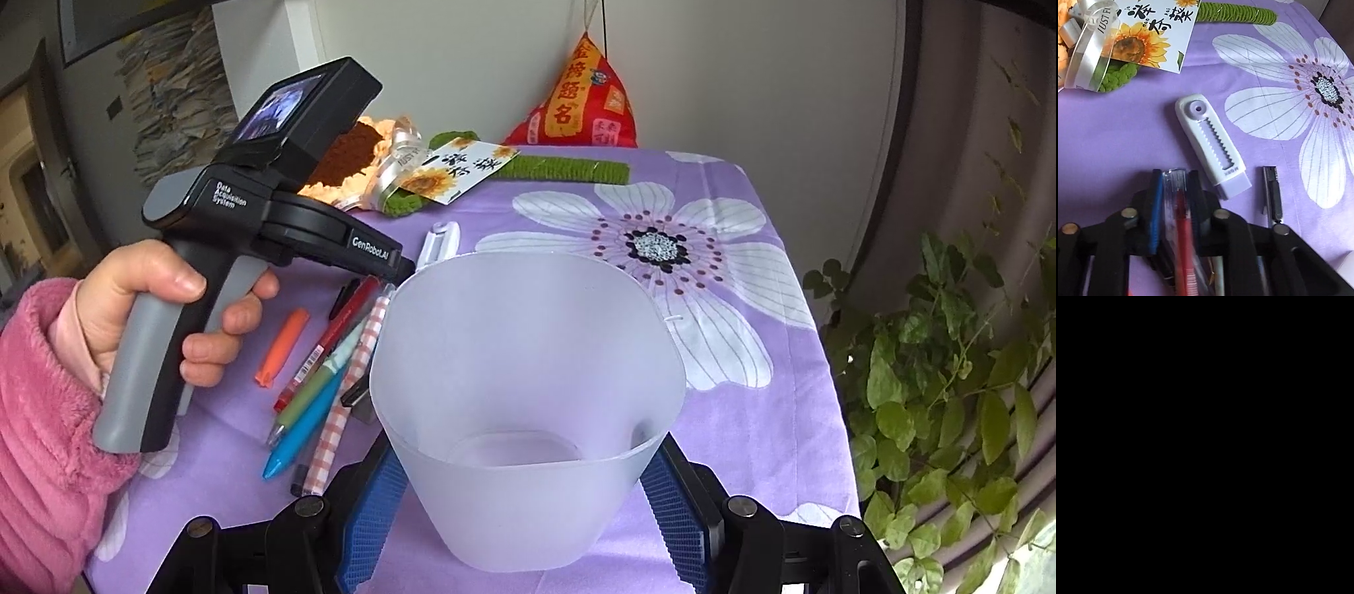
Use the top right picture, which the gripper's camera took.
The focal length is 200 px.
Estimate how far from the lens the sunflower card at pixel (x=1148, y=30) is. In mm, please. 150 millimetres
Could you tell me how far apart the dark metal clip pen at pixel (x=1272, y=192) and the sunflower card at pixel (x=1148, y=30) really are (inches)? 6.2 inches
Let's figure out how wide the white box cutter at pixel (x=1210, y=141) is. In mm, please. 25 millimetres
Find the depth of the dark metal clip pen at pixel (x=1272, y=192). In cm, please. 11.4 centimetres
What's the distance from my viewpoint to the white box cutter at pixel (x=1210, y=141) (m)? 0.124 metres
